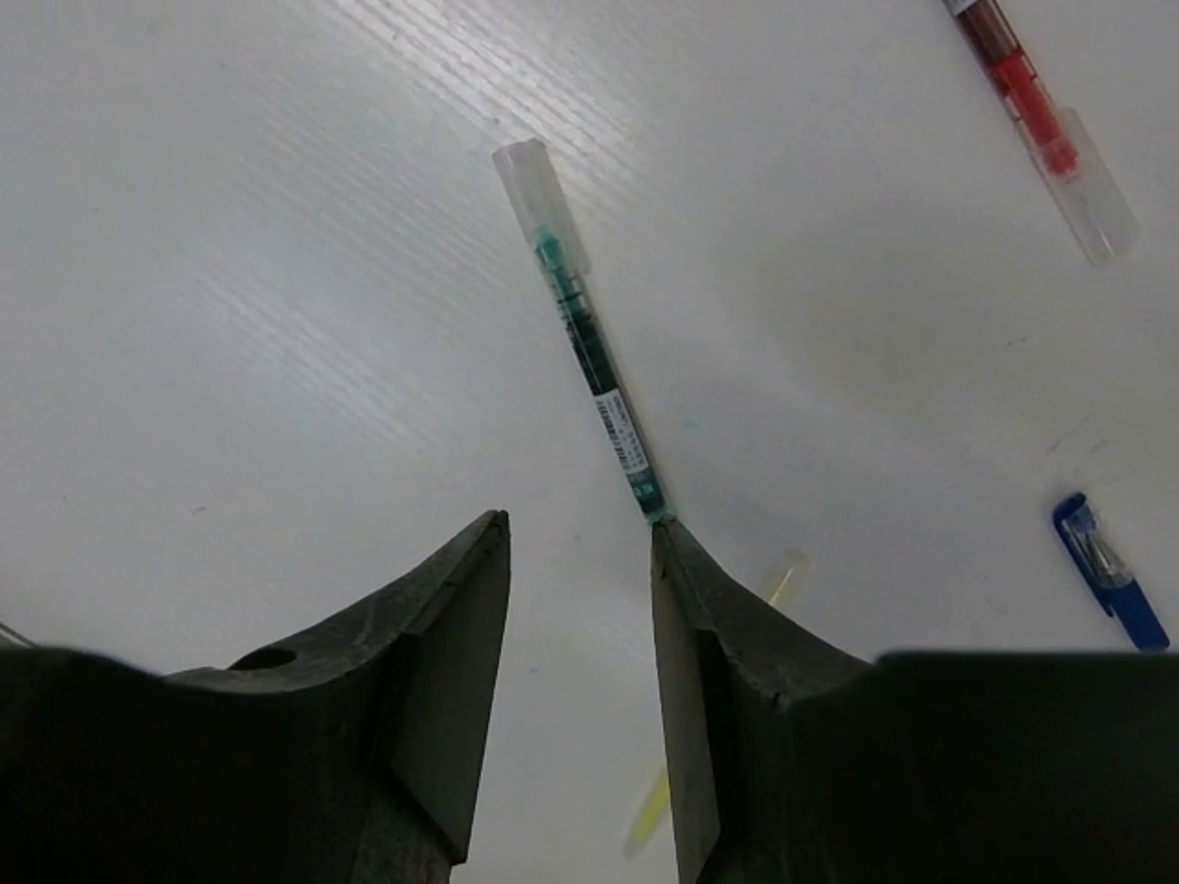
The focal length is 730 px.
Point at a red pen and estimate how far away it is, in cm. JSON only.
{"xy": [1078, 179], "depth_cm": 21.1}
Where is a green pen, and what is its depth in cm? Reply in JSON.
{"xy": [525, 170], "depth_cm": 22.8}
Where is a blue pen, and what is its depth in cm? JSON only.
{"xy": [1108, 575], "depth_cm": 24.4}
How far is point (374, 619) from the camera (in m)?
0.089
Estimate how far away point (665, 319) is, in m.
0.238
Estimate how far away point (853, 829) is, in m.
0.039
